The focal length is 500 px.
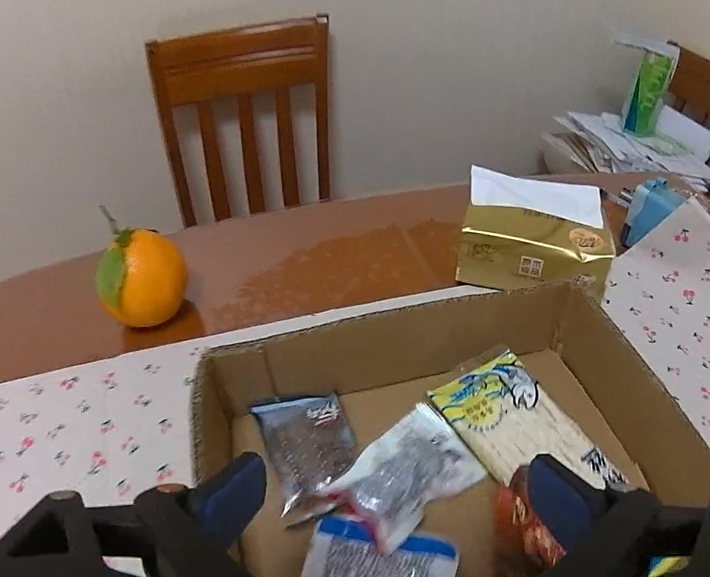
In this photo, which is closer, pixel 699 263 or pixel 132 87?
pixel 699 263

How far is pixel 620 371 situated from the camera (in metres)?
0.272

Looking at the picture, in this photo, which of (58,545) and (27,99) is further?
(27,99)

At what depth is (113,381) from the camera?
13.80 inches

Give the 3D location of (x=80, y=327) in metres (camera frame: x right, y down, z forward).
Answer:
(-0.250, 0.029, 0.403)

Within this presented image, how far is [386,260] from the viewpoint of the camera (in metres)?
0.465

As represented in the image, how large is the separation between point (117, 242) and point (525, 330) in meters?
0.318

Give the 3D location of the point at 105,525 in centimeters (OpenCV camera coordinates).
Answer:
(-5.1, 4.5, 8.1)

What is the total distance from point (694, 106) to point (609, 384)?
4.149 ft

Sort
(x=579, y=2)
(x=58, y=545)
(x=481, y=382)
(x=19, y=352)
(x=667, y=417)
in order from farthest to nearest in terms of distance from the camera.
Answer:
1. (x=579, y=2)
2. (x=19, y=352)
3. (x=481, y=382)
4. (x=667, y=417)
5. (x=58, y=545)

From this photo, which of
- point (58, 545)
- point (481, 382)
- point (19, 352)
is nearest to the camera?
point (58, 545)

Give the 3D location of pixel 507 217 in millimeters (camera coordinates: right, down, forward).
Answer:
(128, -62, 404)

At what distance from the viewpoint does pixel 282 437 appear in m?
0.280

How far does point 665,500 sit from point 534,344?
14.8cm

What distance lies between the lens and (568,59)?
115.3cm

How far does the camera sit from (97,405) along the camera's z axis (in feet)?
1.092

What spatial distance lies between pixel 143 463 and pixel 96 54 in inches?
37.63

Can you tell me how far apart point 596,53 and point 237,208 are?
1.039 metres

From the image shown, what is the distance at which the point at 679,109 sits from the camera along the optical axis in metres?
1.150

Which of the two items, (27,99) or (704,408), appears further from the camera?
(27,99)

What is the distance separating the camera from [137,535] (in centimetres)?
8.2

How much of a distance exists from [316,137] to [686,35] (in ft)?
3.638

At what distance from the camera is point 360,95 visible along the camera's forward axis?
3.658 feet
